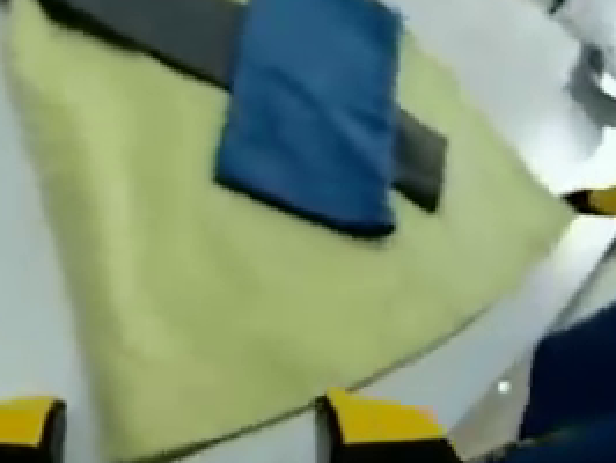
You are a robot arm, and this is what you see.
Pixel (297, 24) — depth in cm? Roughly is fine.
approximately 33 centimeters
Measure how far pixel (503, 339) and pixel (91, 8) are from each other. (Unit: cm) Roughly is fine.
approximately 27 centimeters
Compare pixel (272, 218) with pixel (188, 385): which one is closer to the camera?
pixel (188, 385)
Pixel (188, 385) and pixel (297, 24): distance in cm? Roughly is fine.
approximately 27 centimeters
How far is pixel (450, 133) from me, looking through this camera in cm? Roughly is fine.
approximately 36 centimeters
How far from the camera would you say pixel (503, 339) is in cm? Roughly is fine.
approximately 24 centimeters
